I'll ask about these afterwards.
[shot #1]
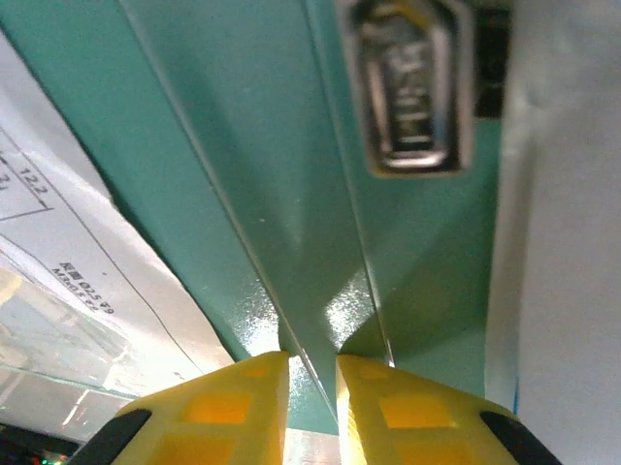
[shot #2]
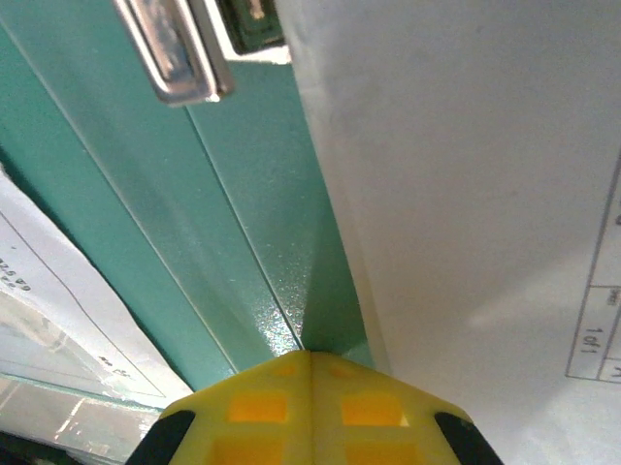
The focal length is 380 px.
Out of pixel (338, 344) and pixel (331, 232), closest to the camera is pixel (331, 232).
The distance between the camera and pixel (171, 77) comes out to 0.045 metres.
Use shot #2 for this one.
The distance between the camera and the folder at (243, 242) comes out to 0.068 metres.
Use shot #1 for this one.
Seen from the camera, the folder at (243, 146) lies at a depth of 0.053 metres.
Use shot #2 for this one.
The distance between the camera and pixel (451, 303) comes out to 0.065 metres.
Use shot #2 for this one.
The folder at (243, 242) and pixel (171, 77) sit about 0.031 metres from each other.
